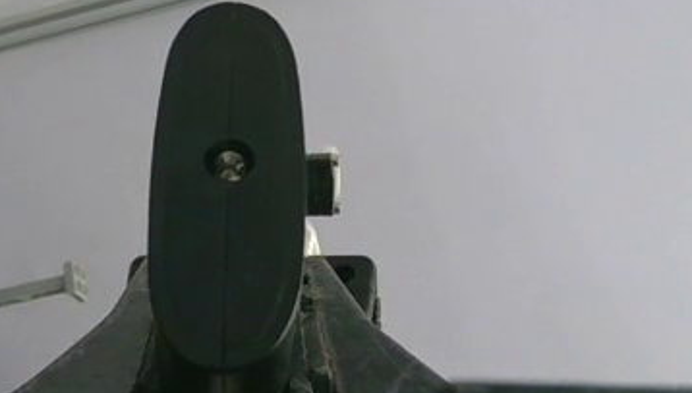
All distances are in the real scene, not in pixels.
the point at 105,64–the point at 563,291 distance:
56 centimeters
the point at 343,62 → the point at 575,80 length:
25 centimeters
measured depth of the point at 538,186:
92 centimeters
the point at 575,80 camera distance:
94 centimeters
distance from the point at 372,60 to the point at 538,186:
23 centimeters
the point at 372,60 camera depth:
94 centimeters
